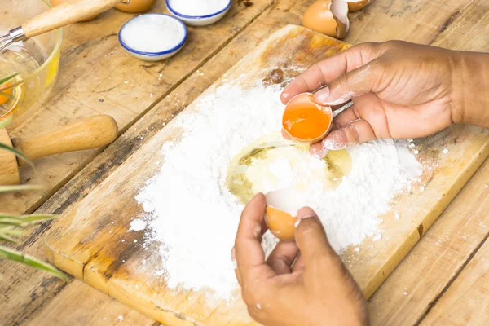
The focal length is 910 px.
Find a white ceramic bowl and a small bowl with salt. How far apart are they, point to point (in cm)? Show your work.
White ceramic bowl: at (155, 54), depth ≈ 98.1 cm
Small bowl with salt: at (153, 37), depth ≈ 100.1 cm
Offset across the image ≈ 2.2 cm
Depth offset = 100.1 - 98.1 = 2.0 cm
Straight-line distance = √(offset across the image² + depth offset²) = √(2.2² + 2.0²) = 3.0 cm
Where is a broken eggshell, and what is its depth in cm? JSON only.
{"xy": [306, 119], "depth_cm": 87.2}
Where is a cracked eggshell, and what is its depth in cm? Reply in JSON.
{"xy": [283, 212], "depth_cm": 76.5}
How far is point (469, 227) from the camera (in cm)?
84.2
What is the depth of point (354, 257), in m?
0.80
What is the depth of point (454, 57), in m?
0.86
